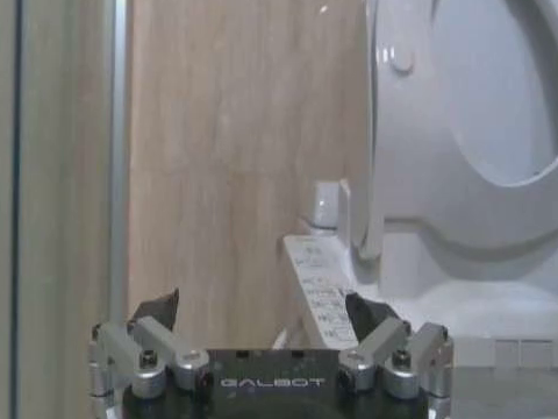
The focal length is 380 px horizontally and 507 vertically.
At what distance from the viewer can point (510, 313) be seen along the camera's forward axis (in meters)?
0.552

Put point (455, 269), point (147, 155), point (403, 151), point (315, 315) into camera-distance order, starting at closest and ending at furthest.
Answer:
point (315, 315) < point (403, 151) < point (455, 269) < point (147, 155)

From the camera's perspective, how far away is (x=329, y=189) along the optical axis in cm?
71.9

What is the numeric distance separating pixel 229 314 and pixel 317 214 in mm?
295

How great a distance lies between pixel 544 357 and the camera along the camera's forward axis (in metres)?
0.540

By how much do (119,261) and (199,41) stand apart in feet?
1.319

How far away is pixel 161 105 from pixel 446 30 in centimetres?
55.8

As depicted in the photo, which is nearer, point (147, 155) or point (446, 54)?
point (446, 54)

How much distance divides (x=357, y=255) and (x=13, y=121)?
46.9 cm

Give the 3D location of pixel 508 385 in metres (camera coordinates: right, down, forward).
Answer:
(0.306, 0.177, 0.537)

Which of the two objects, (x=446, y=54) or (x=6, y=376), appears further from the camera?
(x=446, y=54)

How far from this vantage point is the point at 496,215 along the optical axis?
544 millimetres

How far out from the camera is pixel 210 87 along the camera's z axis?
0.812 meters

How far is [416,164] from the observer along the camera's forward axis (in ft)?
1.691

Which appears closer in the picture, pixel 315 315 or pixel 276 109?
pixel 315 315

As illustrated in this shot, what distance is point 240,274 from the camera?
85.1 cm

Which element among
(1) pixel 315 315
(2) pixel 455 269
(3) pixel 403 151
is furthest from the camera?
(2) pixel 455 269

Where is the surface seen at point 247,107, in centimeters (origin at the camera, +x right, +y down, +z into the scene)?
(-7.5, -17.0, 82.9)

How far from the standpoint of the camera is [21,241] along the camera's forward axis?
0.424m

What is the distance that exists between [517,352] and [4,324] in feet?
2.120

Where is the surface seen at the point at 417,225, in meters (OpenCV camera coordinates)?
(0.189, 0.016, 0.539)

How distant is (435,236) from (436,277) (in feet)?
0.155

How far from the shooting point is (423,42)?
20.70 inches
